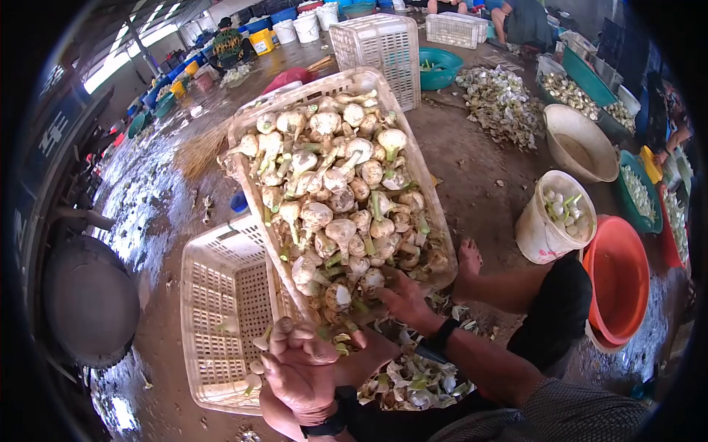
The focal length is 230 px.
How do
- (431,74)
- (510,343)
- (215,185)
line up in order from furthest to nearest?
(215,185)
(431,74)
(510,343)

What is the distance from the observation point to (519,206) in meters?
0.761

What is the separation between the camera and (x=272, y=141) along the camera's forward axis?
40.3cm

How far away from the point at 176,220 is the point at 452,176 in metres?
1.594

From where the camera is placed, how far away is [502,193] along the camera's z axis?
808mm

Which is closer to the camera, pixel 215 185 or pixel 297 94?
pixel 297 94

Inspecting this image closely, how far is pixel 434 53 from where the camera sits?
1246 mm

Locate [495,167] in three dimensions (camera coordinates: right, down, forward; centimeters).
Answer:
(65.2, -25.2, 87.9)

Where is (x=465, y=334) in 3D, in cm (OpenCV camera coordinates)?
(18.1, 18.4, 30.3)

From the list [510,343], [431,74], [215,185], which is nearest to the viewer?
[510,343]

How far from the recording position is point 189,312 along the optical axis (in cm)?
51.0

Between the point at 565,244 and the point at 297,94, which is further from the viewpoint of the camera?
the point at 565,244

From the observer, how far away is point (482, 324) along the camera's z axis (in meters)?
0.601

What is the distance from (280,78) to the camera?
107.3 cm

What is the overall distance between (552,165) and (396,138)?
1094 mm

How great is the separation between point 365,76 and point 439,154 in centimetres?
60.0

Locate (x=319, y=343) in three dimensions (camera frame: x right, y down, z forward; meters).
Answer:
(-0.040, 0.137, 0.225)

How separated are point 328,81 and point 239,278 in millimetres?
788

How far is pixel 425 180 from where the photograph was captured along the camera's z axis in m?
0.452

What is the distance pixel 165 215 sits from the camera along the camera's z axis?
1193 mm

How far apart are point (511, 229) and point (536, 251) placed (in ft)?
0.504

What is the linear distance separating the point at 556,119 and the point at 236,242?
5.738 ft

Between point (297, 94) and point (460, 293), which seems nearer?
point (297, 94)
